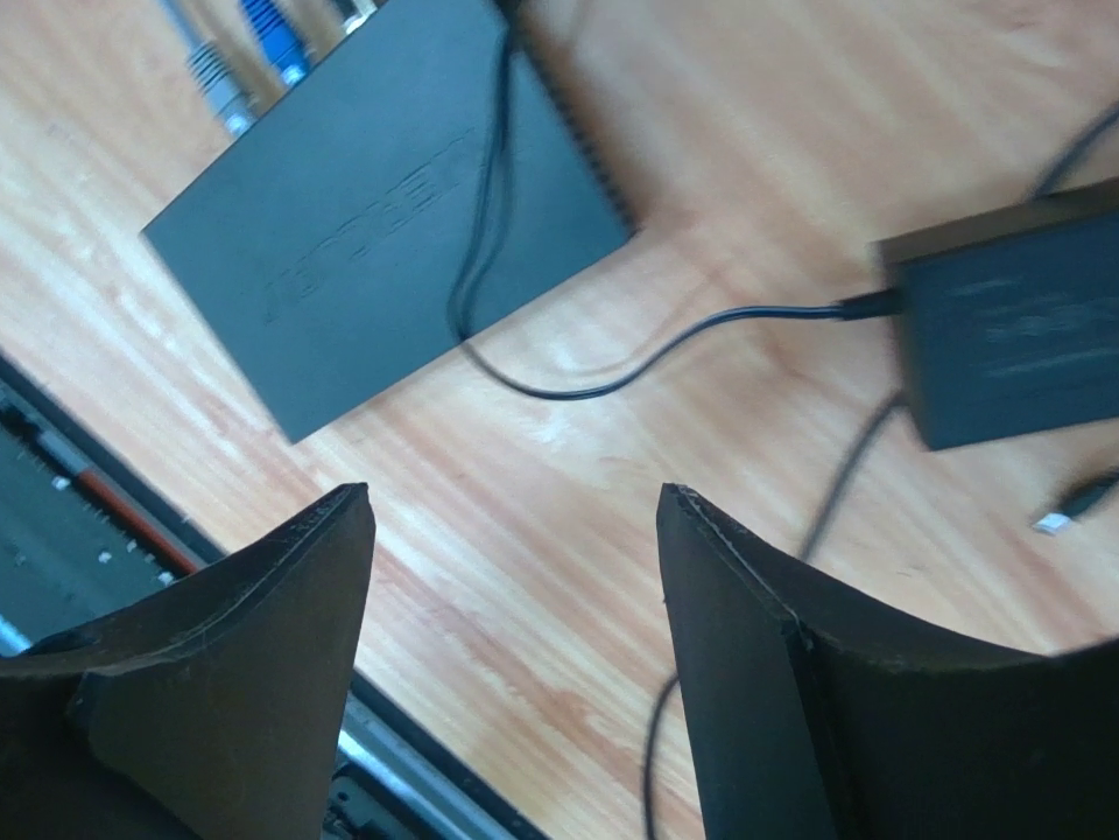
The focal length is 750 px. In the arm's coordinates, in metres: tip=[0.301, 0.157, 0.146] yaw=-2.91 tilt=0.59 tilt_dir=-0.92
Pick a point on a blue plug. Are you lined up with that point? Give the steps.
Blue plug: at (278, 39)
Where the gripper would land: (617, 339)
Offset right in the picture ≈ -0.116 m
Offset up in the picture ≈ 0.102 m
Picture right, in the arm's axes = (cos(yaw), sin(yaw)) = (cos(-2.91), sin(-2.91)) = (-0.973, -0.230)
Picture up, in the arm's axes = (-sin(yaw), cos(yaw)) = (0.230, -0.973)
Move = offset right × picture right + offset up × picture up = -0.116 × (-0.973, -0.230) + 0.102 × (0.230, -0.973) = (0.136, -0.073) m
Target = tip + move = (0.301, 0.157) + (0.136, -0.073) = (0.437, 0.084) m
Distance to move = √(0.136² + (-0.073)²) = 0.154 m
Lined up (within 0.02 m)? 0.154 ≥ 0.02, so no
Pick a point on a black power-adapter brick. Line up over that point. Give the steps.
Black power-adapter brick: at (1086, 316)
Where the gripper would land: (617, 339)
Offset right in the picture ≈ 0.128 m
Offset up in the picture ≈ 0.023 m
Picture right, in the arm's axes = (cos(yaw), sin(yaw)) = (cos(-2.91), sin(-2.91)) = (-0.973, -0.230)
Picture up, in the arm's axes = (-sin(yaw), cos(yaw)) = (0.230, -0.973)
Move = offset right × picture right + offset up × picture up = 0.128 × (-0.973, -0.230) + 0.023 × (0.230, -0.973) = (-0.119, -0.052) m
Target = tip + move = (0.301, 0.157) + (-0.119, -0.052) = (0.182, 0.105) m
Distance to move = √((-0.119)² + (-0.052)²) = 0.130 m
Already lined up (within 0.02 m)? 0.130 ≥ 0.02, so no
